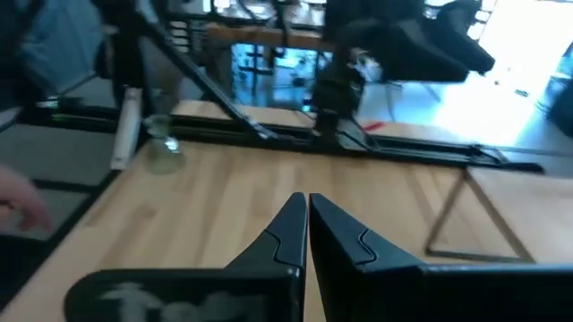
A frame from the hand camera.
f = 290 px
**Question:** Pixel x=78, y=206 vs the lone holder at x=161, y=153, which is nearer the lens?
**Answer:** pixel x=78, y=206

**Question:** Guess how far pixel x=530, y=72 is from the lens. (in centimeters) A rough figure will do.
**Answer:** 349 cm

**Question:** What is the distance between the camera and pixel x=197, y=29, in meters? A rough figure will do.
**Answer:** 1.51 m

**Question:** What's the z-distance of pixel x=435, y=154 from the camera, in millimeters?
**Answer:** 605 mm

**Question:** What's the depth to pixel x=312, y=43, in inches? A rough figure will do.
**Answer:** 58 in

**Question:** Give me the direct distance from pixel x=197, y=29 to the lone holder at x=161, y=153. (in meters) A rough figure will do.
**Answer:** 1.22 m

